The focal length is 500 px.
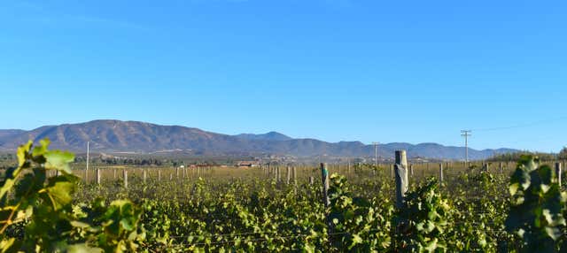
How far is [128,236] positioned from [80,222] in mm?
239

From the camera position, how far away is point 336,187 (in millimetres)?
5605

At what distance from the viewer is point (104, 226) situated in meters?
2.22

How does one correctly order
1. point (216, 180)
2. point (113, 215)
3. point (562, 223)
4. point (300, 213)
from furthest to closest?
point (216, 180) > point (300, 213) > point (562, 223) > point (113, 215)

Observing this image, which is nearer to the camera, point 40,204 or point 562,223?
point 40,204

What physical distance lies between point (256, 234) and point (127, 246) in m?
6.24

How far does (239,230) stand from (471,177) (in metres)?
19.2

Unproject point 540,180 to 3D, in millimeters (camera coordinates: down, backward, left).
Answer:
(310, -2891, -1489)

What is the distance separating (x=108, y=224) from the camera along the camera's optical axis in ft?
7.25

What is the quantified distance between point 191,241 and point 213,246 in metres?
1.21

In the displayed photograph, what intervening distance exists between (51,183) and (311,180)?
18.9 metres

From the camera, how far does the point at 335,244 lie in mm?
5320

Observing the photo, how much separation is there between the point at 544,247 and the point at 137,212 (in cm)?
230

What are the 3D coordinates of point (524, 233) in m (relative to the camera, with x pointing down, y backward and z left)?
(0.64, -2.98, -1.44)

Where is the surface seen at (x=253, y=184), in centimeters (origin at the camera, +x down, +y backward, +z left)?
(329, -2834, 168)

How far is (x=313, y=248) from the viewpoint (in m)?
5.54

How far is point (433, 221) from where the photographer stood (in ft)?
16.0

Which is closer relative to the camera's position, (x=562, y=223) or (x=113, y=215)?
(x=113, y=215)

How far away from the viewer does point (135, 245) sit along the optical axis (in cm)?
249

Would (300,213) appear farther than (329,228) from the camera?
Yes

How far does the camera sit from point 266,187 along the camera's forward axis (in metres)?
28.0

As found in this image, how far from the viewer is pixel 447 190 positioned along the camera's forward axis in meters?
21.2

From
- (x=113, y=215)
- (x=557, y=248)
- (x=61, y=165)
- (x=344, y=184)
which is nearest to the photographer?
(x=61, y=165)
